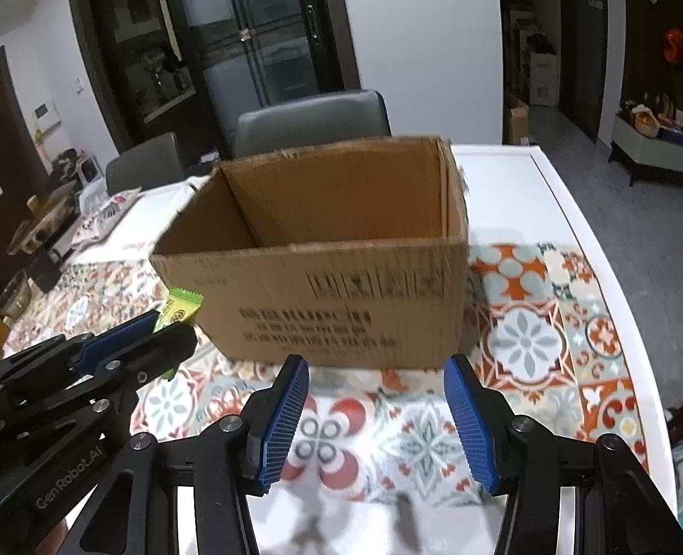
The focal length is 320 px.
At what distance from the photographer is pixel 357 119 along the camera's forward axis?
2.048ft

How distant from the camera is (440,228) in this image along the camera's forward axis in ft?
1.07

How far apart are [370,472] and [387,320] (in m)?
0.13

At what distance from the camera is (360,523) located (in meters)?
0.20

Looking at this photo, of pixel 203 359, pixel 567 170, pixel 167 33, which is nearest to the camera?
pixel 203 359

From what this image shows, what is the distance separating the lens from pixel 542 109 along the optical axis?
8.154 ft

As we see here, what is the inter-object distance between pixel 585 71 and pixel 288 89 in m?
2.54

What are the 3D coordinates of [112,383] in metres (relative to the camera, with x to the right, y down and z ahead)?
(-0.083, 0.037, 0.090)

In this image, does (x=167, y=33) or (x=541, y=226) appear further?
(x=167, y=33)

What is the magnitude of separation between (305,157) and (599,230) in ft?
5.44

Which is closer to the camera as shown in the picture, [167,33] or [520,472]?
[520,472]

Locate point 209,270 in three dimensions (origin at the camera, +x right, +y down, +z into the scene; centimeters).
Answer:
(-9.2, -0.5, 21.2)

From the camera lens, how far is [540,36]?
2.17 m

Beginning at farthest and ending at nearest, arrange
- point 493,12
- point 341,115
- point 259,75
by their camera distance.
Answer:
point 259,75 → point 493,12 → point 341,115

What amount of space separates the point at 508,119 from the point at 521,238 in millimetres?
1148

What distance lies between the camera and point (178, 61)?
2.47 metres

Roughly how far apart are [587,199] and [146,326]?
2.03 meters

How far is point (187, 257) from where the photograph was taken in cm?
20.7

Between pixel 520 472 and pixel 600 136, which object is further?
pixel 600 136

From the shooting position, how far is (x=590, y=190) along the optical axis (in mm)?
1477

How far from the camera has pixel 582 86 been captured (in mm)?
1888

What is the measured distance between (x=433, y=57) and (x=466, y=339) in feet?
3.98

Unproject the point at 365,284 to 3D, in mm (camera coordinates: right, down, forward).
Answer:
(14, 4, 195)
